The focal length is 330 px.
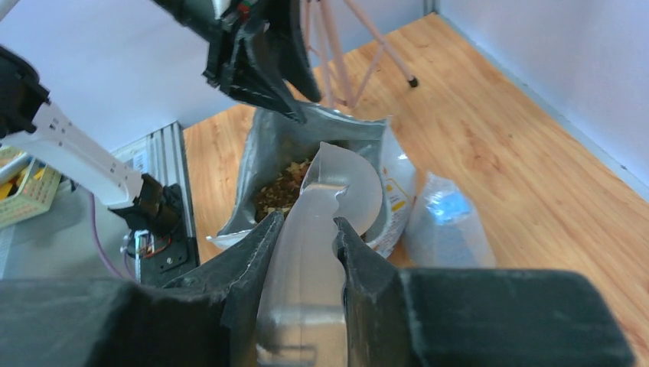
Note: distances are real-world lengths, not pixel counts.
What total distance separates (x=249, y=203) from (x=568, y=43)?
1.836ft

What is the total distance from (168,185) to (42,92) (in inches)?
14.20

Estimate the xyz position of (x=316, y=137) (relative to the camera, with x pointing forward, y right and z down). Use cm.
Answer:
(39.1, -0.6, -5.3)

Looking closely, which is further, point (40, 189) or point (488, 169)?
point (40, 189)

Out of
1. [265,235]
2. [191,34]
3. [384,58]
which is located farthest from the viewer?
[384,58]

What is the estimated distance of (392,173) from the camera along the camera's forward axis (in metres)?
0.36

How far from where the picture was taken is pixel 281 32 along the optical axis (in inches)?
11.20

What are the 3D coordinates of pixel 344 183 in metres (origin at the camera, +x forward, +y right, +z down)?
(0.179, 0.012, 0.001)

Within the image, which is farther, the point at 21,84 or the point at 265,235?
the point at 21,84

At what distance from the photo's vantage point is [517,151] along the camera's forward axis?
0.58 metres

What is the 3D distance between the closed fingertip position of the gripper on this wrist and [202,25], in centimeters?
20.1

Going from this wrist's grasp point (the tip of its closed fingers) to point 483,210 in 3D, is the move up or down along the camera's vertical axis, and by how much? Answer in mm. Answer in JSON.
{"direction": "down", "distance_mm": 30}

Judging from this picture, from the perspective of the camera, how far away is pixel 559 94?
0.59m

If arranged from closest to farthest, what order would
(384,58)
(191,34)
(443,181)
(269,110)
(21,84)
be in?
(269,110) < (443,181) < (21,84) < (191,34) < (384,58)

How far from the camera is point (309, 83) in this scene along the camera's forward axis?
32.4 cm

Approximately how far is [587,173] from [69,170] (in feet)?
2.61

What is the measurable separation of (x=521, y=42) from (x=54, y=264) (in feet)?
3.53

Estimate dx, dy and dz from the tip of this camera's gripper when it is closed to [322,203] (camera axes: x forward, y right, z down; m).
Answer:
(0.001, 0.007, -0.008)

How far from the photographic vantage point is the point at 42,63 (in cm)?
65.1

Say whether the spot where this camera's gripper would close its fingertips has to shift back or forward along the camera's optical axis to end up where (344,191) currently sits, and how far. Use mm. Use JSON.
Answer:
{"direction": "forward", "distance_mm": 21}

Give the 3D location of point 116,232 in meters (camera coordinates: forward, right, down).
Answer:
(0.719, -0.451, 0.111)

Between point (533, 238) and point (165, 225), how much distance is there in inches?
25.36

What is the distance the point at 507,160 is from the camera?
0.57m

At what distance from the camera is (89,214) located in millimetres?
773

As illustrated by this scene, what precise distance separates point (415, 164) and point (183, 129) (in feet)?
2.03

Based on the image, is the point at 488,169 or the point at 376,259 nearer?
the point at 376,259

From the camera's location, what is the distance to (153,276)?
630 mm
